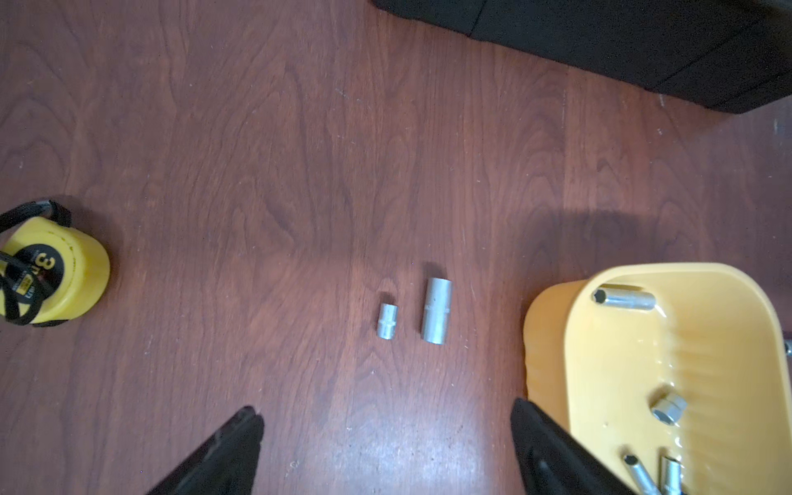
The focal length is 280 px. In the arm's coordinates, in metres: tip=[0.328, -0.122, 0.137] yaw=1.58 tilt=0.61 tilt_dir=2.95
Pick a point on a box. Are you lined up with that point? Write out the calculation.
Box: pixel (621, 364)
Going straight down, the gripper lands at: (368, 343)
Offset right in the picture ≈ 0.220 m
Offset up in the picture ≈ -0.022 m
Picture right, in the arm's axes = (cos(yaw), sin(yaw)) = (cos(1.58), sin(1.58)) = (-0.009, 1.000)
Picture up, in the arm's axes = (-sin(yaw), cos(yaw)) = (-1.000, -0.009)
Move = offset right × picture right + offset up × picture up = 0.220 × (-0.009, 1.000) + (-0.022) × (-1.000, -0.009) = (0.020, 0.220) m
New position = tip + move = (0.328, -0.122) + (0.020, 0.220) = (0.348, 0.098) m
Distance to move = √(0.020² + 0.220²) = 0.221 m
Lined up (within 0.02 m)? 0.221 ≥ 0.02, so no
